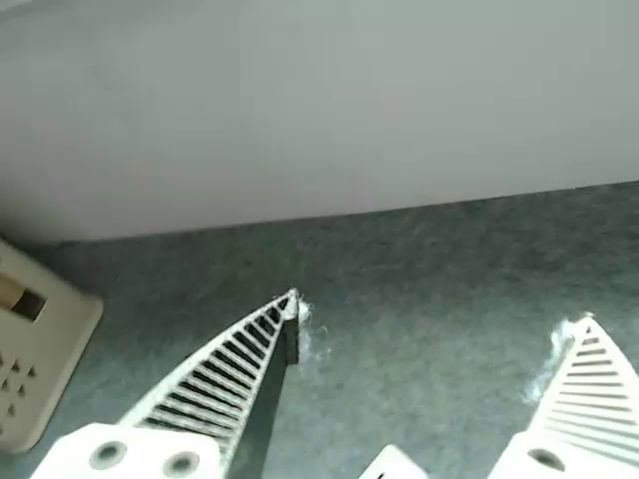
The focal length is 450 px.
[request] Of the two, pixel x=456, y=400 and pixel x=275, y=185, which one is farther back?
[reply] I think pixel x=275, y=185.
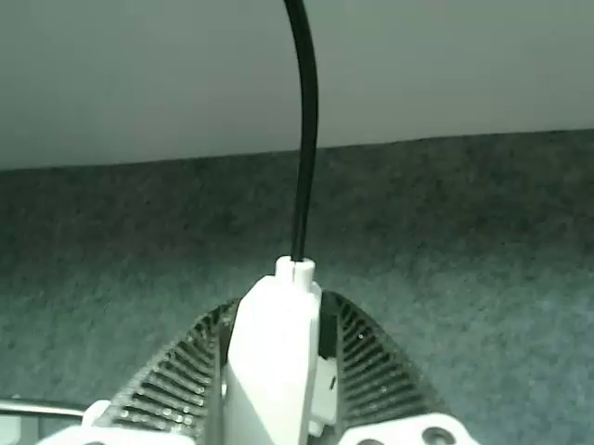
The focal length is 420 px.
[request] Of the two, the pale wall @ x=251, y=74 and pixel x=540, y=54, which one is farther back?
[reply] I think the pale wall @ x=251, y=74.
